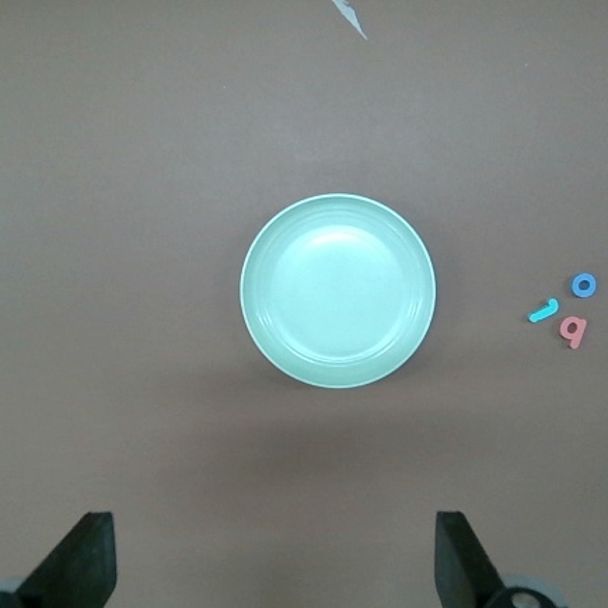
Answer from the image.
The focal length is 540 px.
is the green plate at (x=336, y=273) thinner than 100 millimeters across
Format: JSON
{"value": false}
